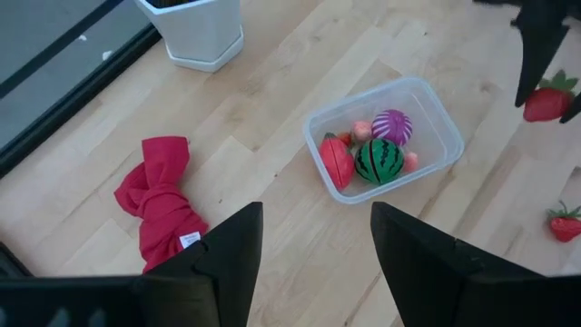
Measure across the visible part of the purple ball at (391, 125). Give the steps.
Physical size ≈ 5.3 cm
Edges: (373, 120), (411, 131)
Size in pixels = sqrt((411 - 373)^2 + (131 - 120)^2) = 40 px
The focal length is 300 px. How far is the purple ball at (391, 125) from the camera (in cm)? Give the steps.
Distance from the camera = focal length * physical size / size in pixels = 300 * 5.3 / 40 = 39.8 cm
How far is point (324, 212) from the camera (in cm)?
40.6
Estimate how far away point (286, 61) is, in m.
0.474
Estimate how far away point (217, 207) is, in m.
0.407
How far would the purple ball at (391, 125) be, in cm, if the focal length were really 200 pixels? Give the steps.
Distance from the camera = focal length * physical size / size in pixels = 200 * 5.3 / 40 = 26.5 cm
